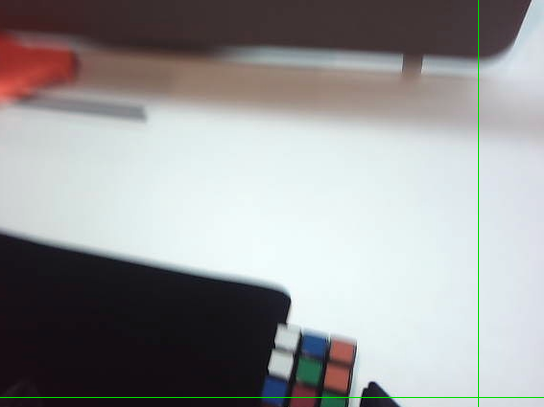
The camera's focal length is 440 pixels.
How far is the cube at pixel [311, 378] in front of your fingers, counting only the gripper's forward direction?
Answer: 133 mm.
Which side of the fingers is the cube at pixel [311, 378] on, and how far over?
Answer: 52 mm right.
